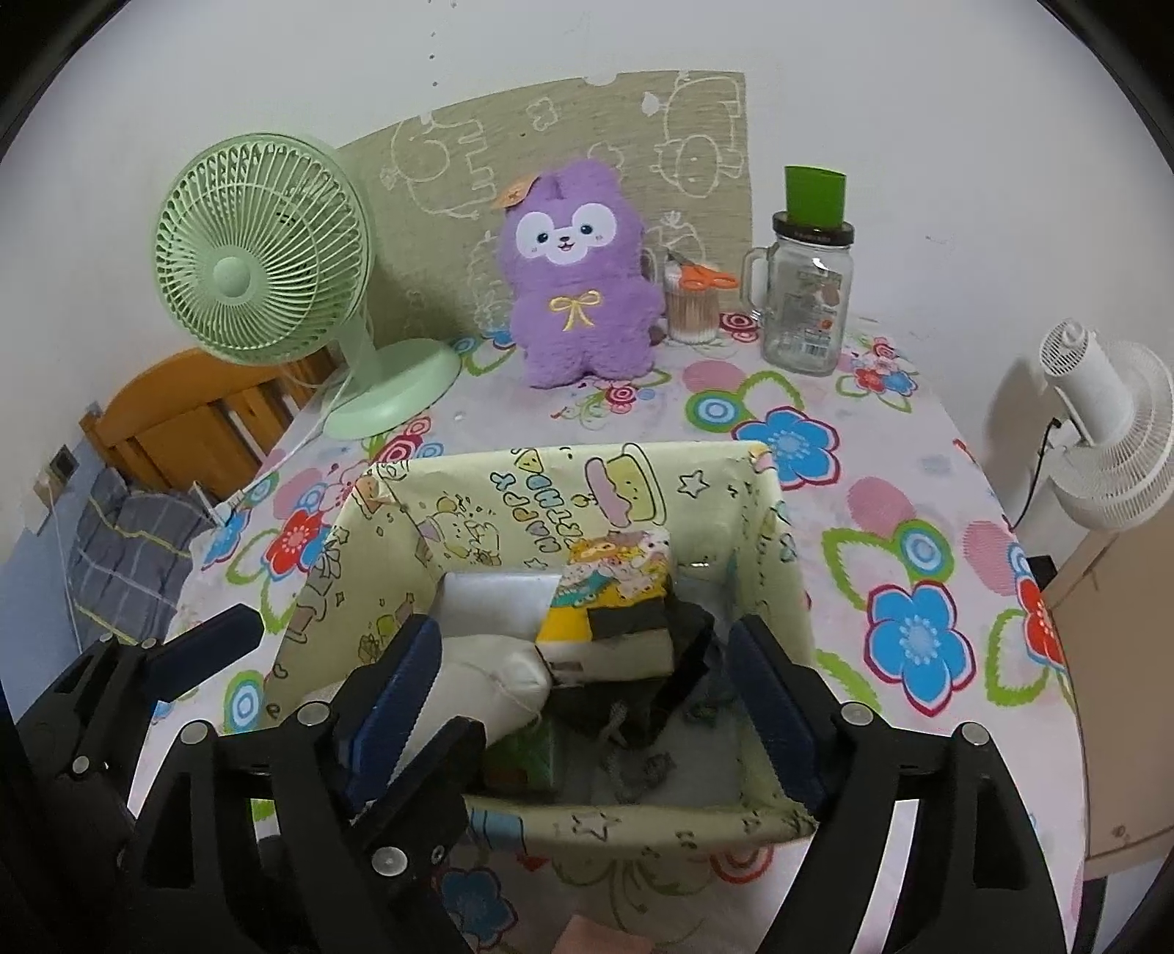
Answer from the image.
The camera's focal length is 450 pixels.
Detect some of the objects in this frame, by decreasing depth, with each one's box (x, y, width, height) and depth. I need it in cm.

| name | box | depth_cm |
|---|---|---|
| orange scissors | [667, 250, 72, 42] | 35.9 |
| purple plush toy | [499, 160, 165, 228] | 34.6 |
| glass mason jar | [741, 212, 113, 164] | 33.1 |
| green plastic cup | [784, 166, 63, 62] | 25.8 |
| green electric fan | [155, 134, 305, 305] | 22.4 |

